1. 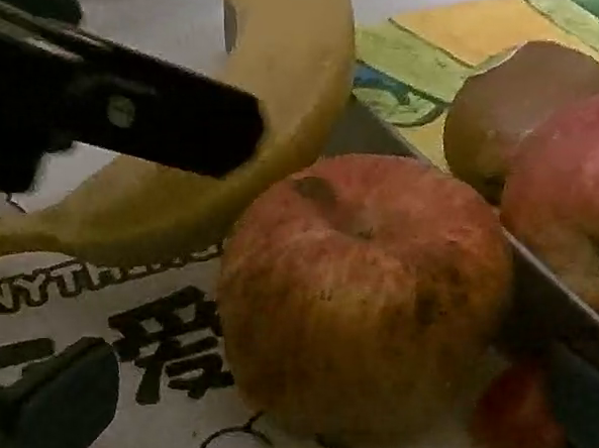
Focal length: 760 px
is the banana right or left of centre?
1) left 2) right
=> 1
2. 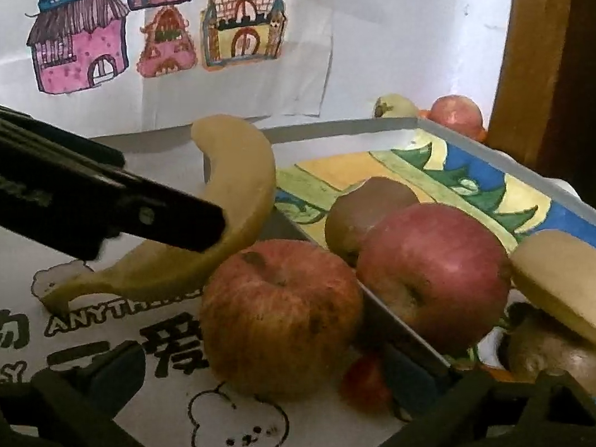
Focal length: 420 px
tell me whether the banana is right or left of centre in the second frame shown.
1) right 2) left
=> 2
